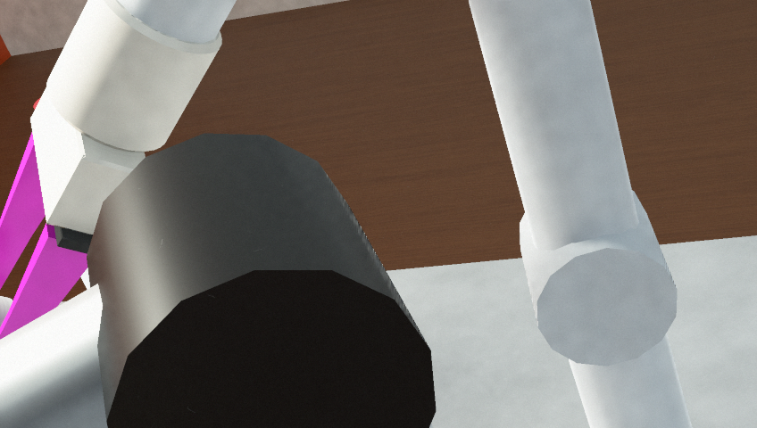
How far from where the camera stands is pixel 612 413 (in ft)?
2.294

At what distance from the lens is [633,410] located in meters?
0.695

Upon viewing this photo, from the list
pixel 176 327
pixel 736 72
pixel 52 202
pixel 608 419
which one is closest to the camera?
pixel 176 327

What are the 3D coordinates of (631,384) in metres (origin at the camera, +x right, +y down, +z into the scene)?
(0.133, 0.090, 0.686)

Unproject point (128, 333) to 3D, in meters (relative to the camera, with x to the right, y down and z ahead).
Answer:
(-0.053, 0.026, 0.278)

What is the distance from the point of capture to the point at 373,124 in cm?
348.8

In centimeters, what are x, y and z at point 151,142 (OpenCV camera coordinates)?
(-10.6, -3.4, 61.2)

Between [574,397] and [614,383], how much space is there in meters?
0.209

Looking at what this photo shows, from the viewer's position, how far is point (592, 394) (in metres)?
0.700

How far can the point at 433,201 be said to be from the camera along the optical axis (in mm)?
3029

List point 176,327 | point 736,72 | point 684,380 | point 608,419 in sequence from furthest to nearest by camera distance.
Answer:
point 736,72, point 684,380, point 608,419, point 176,327

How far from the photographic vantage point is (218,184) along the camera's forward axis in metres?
0.311

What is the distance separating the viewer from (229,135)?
341mm

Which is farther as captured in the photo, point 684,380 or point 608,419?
point 684,380

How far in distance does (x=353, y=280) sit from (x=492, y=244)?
252.6 cm

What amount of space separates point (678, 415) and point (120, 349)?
1.607ft

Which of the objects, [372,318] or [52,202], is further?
[52,202]

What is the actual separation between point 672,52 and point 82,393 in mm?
3117

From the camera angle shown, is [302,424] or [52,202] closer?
[302,424]

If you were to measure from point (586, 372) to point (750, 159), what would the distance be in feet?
7.129

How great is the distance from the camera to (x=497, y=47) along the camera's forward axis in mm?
599

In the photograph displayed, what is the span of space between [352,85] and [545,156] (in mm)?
3158

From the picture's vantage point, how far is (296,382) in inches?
11.21
